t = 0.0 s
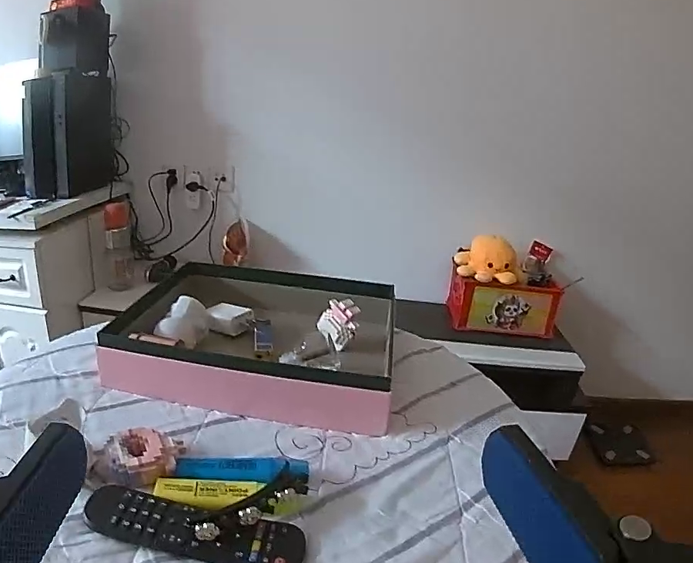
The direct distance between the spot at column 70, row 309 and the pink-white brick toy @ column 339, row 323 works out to 99.8 centimetres.
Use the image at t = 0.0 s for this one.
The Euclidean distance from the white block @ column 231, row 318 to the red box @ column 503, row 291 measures 98.0 centimetres.
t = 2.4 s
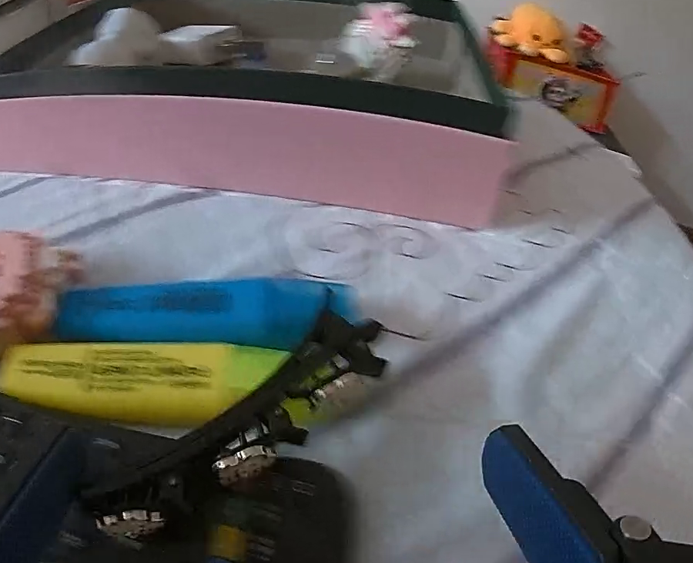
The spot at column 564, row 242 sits 20.6 centimetres from the camera.
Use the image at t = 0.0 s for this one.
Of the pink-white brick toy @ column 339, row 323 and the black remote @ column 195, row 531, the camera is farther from the pink-white brick toy.
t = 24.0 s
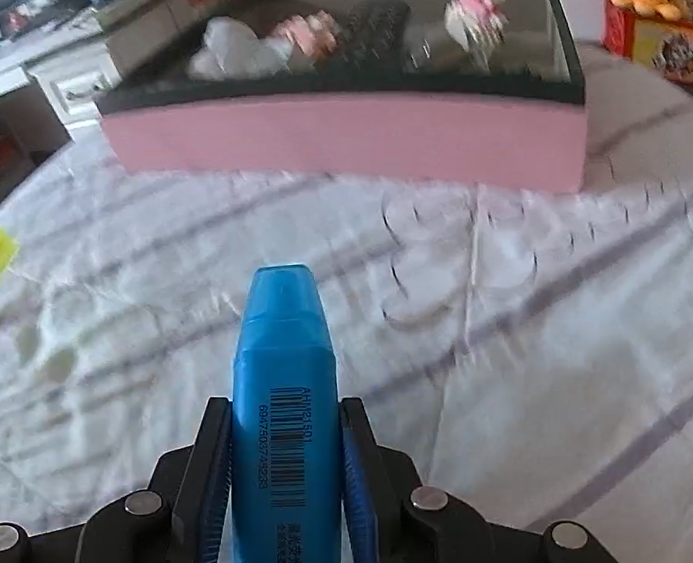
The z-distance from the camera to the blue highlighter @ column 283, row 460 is 9.7 centimetres.
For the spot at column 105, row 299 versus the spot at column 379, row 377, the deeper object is the spot at column 105, row 299.
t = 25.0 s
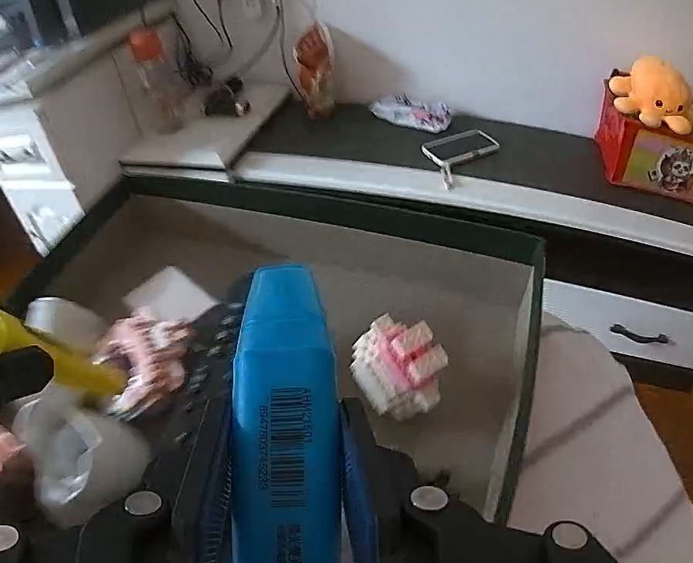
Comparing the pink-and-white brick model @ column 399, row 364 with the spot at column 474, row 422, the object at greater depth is the spot at column 474, row 422.
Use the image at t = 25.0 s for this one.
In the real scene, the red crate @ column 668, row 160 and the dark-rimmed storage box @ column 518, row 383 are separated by 89.5 centimetres, point to point.
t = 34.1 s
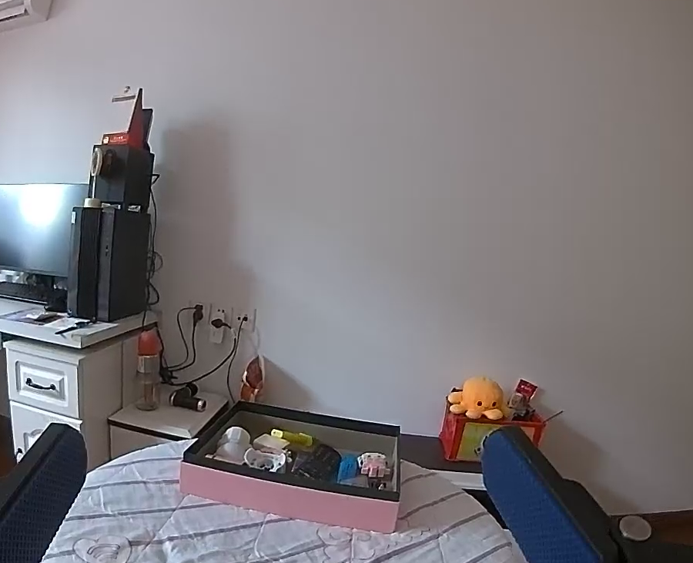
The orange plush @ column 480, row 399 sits 144.7 centimetres from the camera.
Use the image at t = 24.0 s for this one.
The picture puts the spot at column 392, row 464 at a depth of 9.2 centimetres.
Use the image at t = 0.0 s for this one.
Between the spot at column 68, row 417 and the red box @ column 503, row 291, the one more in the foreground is the spot at column 68, row 417.
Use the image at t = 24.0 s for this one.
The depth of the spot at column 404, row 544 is 7.1 centimetres.
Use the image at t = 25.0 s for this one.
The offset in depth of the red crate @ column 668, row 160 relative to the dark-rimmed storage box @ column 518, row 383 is 59.8 centimetres.
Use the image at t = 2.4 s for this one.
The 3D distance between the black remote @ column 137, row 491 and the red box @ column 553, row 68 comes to 118.2 centimetres.
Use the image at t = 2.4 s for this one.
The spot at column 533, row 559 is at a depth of 7.9 centimetres.
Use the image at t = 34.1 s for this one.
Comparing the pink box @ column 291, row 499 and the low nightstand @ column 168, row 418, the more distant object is the low nightstand.
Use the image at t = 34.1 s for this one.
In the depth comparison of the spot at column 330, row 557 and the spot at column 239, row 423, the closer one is the spot at column 330, row 557.
